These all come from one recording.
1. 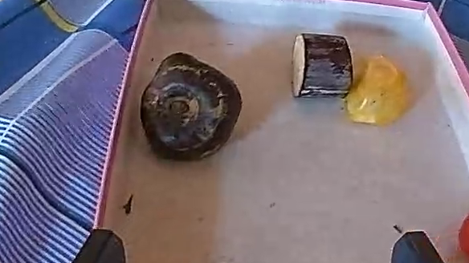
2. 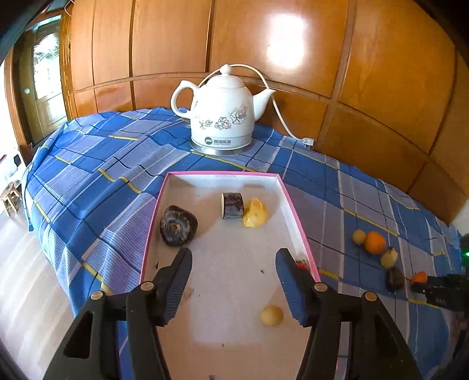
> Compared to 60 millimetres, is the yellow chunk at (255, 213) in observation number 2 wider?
No.
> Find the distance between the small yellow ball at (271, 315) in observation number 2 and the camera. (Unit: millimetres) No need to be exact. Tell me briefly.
Roughly 149 millimetres.
